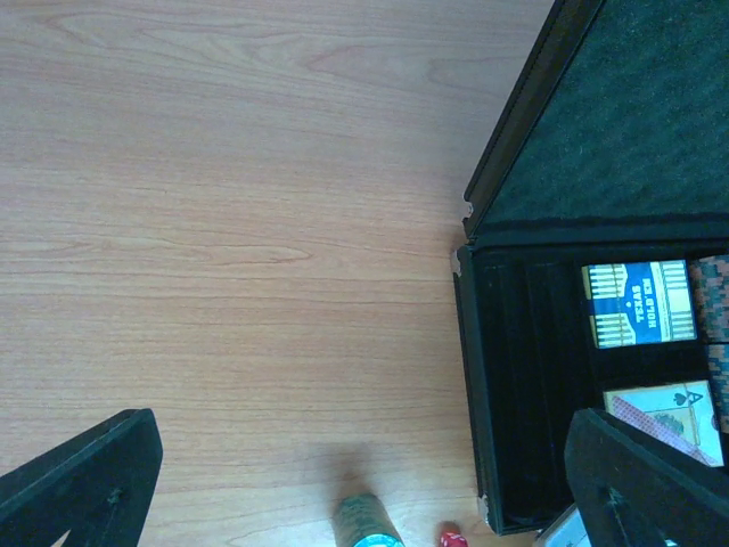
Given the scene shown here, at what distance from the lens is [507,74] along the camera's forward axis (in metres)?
0.415

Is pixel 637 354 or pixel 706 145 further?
pixel 637 354

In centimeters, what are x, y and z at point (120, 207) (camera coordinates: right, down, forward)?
(-18.3, -5.2, 33.8)

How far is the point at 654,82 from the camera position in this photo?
0.759 ft

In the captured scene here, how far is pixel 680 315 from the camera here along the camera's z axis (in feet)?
1.163

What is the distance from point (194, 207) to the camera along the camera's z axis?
34.6cm

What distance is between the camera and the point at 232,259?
1.124 ft

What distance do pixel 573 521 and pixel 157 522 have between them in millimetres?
262

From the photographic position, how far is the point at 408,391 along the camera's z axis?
341 mm

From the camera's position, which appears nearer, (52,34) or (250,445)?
(250,445)

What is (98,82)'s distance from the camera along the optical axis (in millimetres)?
356

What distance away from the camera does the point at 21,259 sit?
32.0 cm

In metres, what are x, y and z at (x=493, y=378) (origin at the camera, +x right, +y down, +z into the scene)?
(0.102, 0.078, 0.339)

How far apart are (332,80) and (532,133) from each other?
0.679 ft

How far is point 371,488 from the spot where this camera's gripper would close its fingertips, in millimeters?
257

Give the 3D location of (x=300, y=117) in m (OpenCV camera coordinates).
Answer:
(-0.050, -0.133, 0.375)

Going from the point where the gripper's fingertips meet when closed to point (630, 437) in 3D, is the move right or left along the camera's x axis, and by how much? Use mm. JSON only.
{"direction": "right", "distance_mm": 46}

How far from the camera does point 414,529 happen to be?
1.053 ft

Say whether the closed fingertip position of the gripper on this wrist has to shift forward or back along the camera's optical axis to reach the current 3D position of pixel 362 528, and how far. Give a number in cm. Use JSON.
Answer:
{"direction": "forward", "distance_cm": 17.0}

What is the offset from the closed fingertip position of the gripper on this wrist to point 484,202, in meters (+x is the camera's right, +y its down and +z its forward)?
(0.083, -0.084, 0.204)

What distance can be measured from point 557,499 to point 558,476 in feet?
0.058

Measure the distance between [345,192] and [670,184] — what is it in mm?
241

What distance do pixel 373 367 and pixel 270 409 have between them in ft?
0.268

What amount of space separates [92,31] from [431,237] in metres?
0.327

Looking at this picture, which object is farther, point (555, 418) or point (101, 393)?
point (555, 418)
